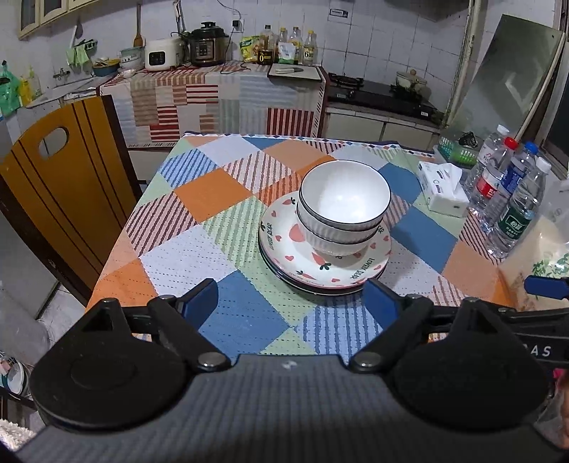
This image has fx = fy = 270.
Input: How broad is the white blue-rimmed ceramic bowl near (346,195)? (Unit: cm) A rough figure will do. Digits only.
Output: 11
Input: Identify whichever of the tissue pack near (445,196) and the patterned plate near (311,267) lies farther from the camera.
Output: tissue pack
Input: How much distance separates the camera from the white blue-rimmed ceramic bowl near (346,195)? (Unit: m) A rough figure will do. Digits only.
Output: 0.35
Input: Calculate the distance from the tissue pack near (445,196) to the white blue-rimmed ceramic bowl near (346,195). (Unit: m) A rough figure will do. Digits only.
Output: 0.29
